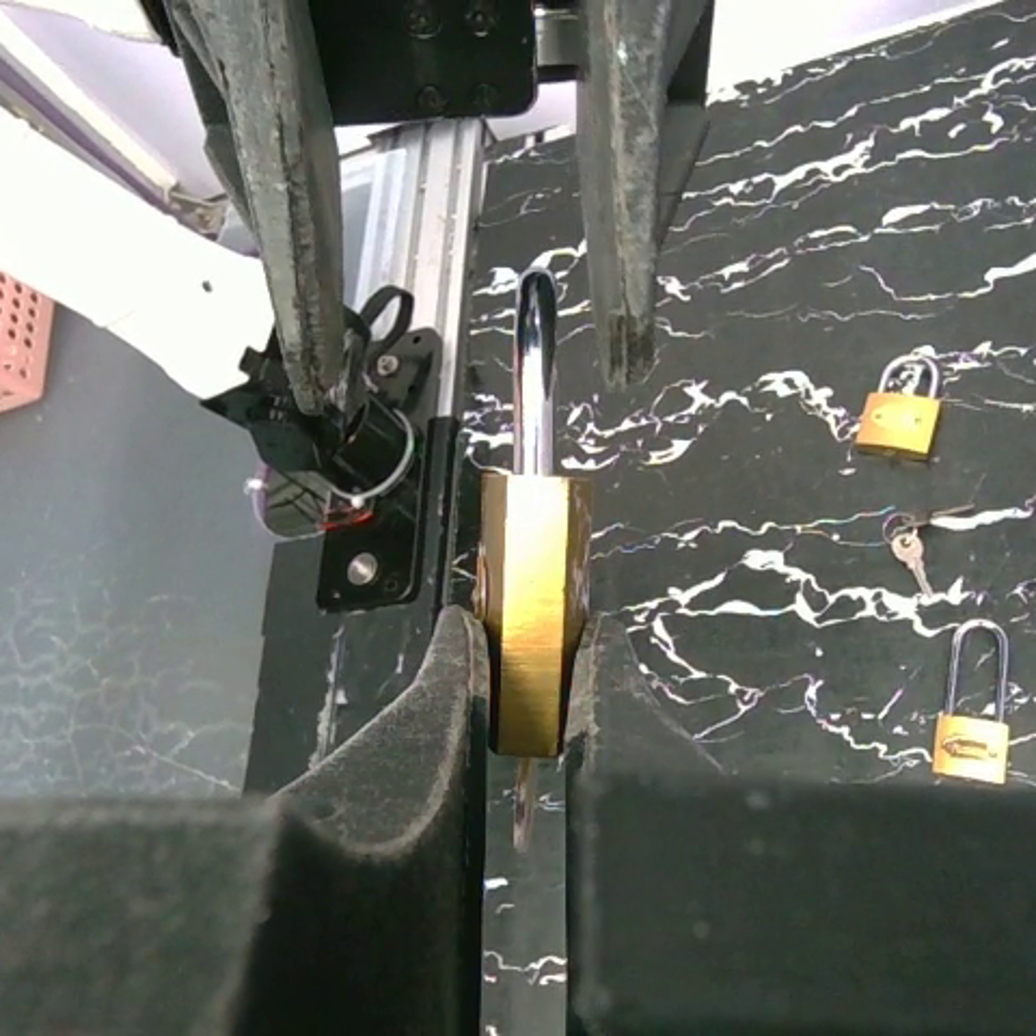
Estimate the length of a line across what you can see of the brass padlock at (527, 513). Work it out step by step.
Real size ≈ 1.5 cm
Edges: (482, 511), (588, 516)
Size in the image = √((588 − 482)² + (516 − 511)²) = 106 px
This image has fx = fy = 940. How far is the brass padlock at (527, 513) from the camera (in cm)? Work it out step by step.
Distance from the camera = focal length × real size / size in the image = 940 × 1.5 / 106 = 13.3 cm
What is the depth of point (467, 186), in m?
0.696
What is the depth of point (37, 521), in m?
0.726
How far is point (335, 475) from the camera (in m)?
0.569
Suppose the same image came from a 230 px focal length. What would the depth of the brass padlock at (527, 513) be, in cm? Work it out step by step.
Distance from the camera = focal length × real size / size in the image = 230 × 1.5 / 106 = 3.3 cm
